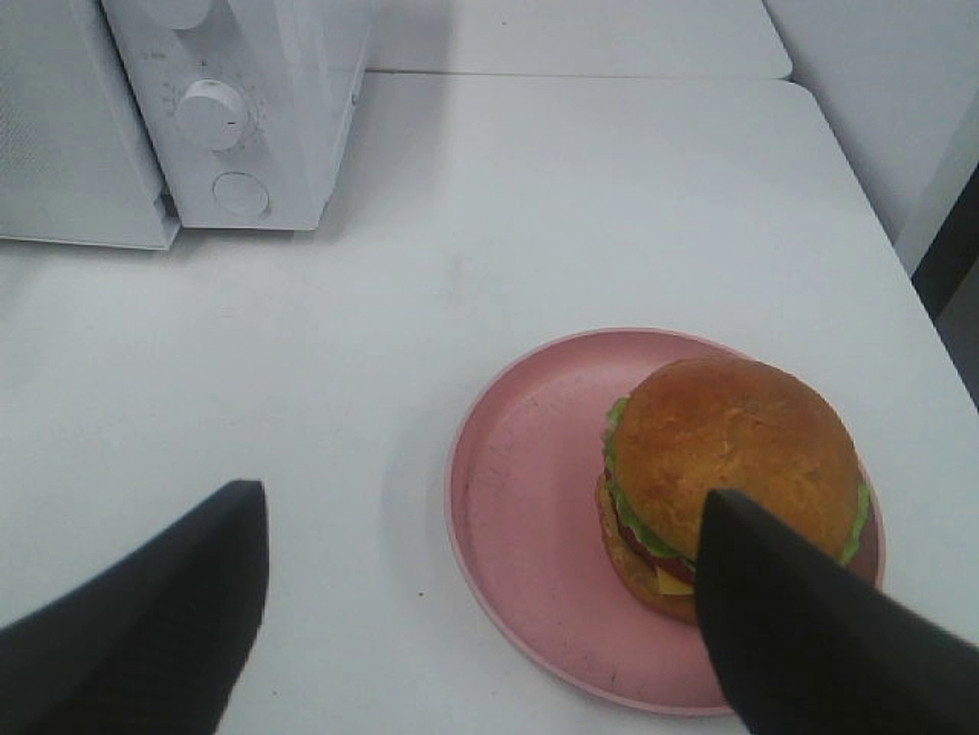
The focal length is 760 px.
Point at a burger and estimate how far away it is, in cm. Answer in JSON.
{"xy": [712, 421], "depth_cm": 29.1}
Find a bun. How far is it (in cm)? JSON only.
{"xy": [637, 574], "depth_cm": 33.8}
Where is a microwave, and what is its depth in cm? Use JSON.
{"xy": [158, 118], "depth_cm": 46.0}
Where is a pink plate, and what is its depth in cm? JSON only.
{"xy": [539, 573], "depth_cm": 36.5}
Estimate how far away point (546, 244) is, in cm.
53.8
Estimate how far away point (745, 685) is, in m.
0.104
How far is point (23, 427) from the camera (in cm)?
43.0
